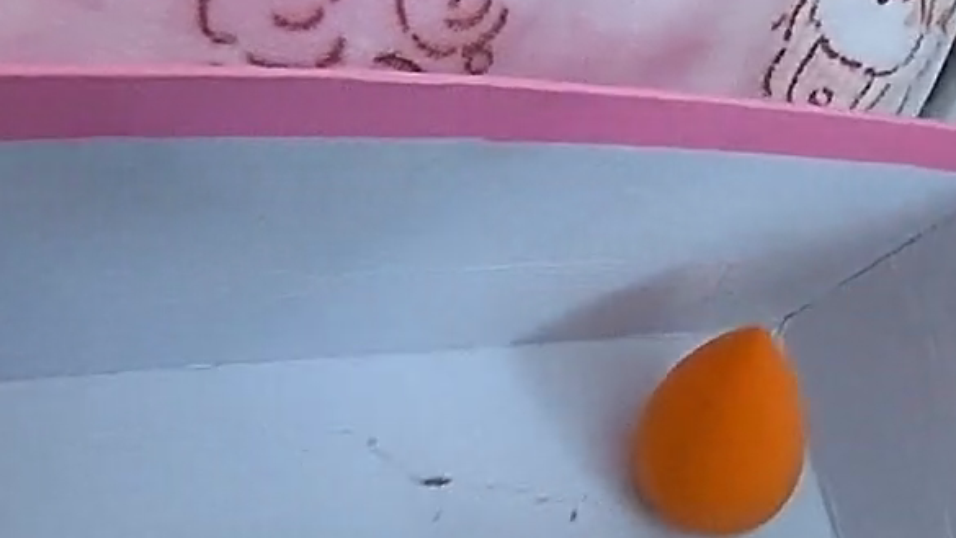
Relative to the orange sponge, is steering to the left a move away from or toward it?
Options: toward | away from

away from

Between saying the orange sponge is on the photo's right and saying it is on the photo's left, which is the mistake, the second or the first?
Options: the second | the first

the second

